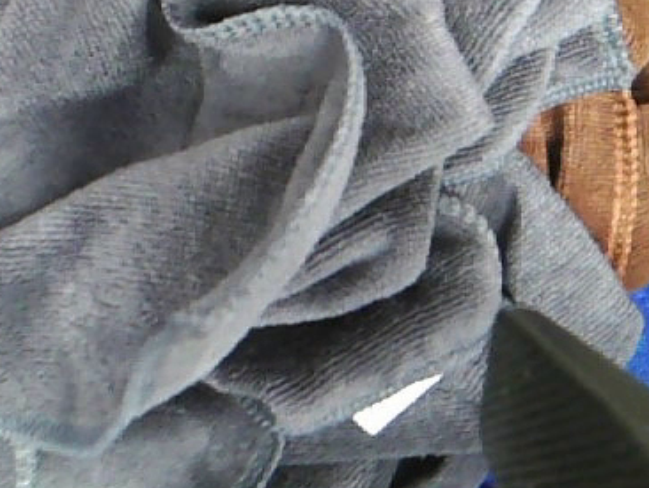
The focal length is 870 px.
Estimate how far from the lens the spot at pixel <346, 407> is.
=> Looks like 20.4cm.
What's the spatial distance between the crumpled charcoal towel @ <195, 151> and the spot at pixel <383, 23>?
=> Roughly 4.8cm in a straight line.
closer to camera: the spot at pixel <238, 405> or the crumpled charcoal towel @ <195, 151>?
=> The crumpled charcoal towel @ <195, 151> is closer to the camera.
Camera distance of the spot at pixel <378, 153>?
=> About 18.3cm.
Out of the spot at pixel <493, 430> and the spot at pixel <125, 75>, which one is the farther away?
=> The spot at pixel <125, 75>, by depth.
